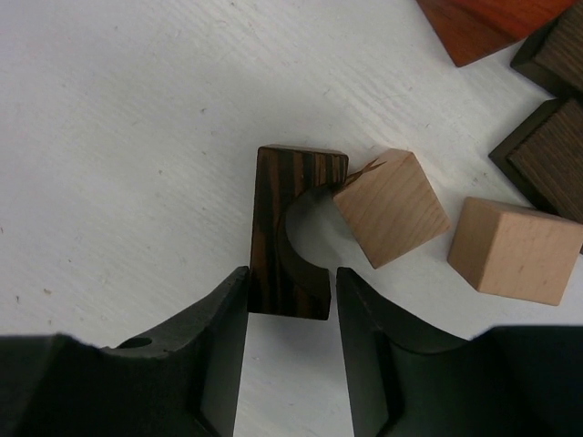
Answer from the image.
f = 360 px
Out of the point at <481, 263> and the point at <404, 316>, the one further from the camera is the point at <481, 263>.
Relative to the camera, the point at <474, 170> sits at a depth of fourteen centimetres.
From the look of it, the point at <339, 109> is fourteen centimetres from the camera.
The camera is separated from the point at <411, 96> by thirteen centimetres.
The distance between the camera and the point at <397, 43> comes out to thirteen centimetres.
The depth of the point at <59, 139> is fourteen centimetres.
